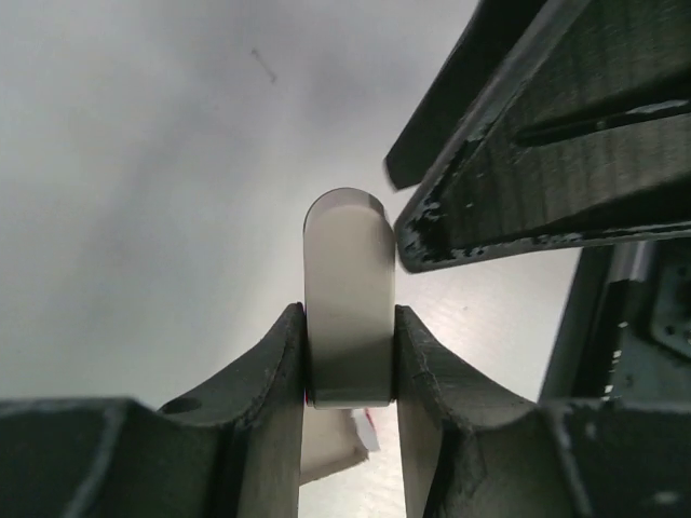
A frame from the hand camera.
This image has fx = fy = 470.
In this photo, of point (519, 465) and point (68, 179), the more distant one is point (68, 179).
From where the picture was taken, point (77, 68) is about 23.0 centimeters away.
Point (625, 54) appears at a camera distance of 8.2 centimeters.
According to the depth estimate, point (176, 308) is 22.2 centimeters from the camera.
